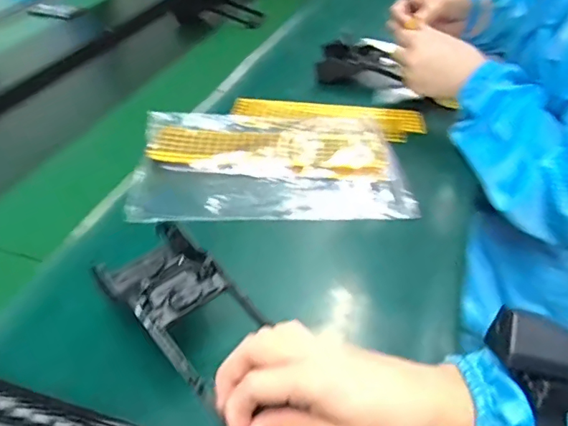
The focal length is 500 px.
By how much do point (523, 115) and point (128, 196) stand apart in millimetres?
435

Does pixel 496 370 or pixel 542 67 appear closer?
pixel 496 370

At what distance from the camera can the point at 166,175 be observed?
0.547 metres

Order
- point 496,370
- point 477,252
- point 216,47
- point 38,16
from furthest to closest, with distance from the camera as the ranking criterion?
point 38,16
point 216,47
point 477,252
point 496,370

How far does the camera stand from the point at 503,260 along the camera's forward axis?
2.209 feet

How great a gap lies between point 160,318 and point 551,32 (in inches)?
18.41

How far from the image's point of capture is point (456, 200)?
580mm

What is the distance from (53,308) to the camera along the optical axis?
1.331 feet

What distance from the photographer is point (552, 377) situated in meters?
0.279

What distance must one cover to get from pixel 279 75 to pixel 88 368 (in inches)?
19.78

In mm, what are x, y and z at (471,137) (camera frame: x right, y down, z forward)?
(213, -86, 581)

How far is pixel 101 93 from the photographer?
80.0cm

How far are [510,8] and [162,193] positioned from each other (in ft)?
1.909

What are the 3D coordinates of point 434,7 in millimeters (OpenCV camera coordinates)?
(205, -283, 697)

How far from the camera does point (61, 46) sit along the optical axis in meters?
1.125

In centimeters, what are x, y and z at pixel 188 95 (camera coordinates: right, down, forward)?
(-17.5, -21.5, 89.5)

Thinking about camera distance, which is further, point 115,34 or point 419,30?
point 115,34

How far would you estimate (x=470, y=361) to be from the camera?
12.53 inches

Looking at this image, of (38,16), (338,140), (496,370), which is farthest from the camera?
(38,16)

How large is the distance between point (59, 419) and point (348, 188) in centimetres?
35.1

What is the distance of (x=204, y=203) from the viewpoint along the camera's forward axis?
1.701 ft

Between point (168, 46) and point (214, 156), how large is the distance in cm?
56.2

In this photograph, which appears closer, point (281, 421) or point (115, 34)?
point (281, 421)
